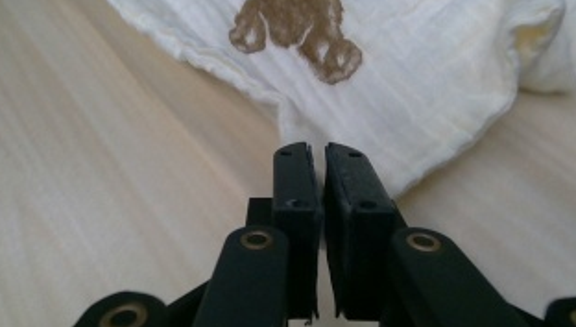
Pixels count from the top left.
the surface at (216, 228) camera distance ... 14.2 centimetres
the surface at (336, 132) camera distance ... 14.0 centimetres
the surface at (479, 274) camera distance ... 6.1 centimetres
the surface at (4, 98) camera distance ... 18.0 centimetres
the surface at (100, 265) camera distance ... 14.1 centimetres
